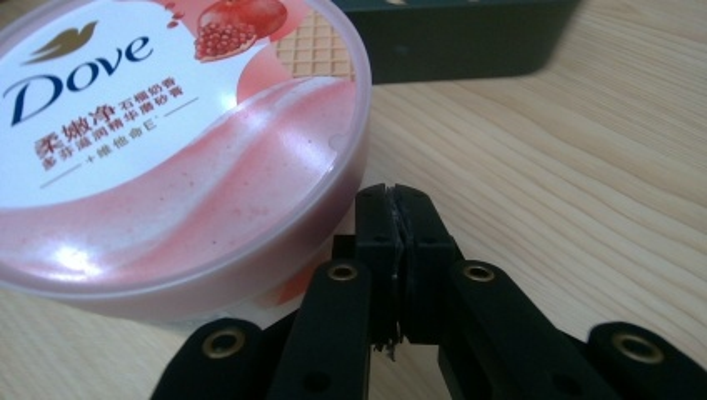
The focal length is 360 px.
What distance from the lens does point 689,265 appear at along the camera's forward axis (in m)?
0.134

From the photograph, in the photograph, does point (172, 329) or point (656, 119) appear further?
point (656, 119)

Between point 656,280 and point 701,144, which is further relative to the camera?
point 701,144

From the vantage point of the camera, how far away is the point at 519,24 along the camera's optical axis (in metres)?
0.152

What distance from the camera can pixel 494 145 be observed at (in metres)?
0.160

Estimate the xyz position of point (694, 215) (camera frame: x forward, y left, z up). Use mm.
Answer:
(143, -136, -6)

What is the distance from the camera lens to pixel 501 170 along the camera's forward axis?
153mm

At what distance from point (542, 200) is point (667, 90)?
0.319 ft

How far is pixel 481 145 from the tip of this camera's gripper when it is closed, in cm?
7.4

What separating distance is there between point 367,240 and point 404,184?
0.249 feet

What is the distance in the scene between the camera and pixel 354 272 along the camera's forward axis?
0.072 m

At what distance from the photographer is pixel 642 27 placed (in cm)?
19.7

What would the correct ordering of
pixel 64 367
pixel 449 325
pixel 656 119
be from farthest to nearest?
pixel 656 119, pixel 64 367, pixel 449 325

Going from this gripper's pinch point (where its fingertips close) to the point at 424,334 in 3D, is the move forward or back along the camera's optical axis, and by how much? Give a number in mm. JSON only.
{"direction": "back", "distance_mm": 34}

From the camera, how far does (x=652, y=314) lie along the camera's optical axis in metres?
0.125

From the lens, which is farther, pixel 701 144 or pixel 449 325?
pixel 701 144

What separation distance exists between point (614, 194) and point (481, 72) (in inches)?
3.11

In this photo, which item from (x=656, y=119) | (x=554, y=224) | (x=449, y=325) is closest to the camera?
(x=449, y=325)

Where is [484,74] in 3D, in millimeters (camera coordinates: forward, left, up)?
(175, -64, 61)

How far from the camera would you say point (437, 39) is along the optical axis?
0.508 feet

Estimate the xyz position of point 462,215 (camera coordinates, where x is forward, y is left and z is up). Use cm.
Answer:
(14.4, -4.3, -0.6)

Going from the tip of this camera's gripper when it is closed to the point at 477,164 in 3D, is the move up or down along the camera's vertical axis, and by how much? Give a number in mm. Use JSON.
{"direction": "up", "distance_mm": 22}

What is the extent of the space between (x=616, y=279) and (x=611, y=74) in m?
0.110

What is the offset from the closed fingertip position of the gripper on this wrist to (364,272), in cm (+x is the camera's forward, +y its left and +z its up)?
(-4.1, 0.7, -0.8)

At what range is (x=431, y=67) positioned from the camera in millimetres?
169

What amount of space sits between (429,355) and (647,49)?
197 mm
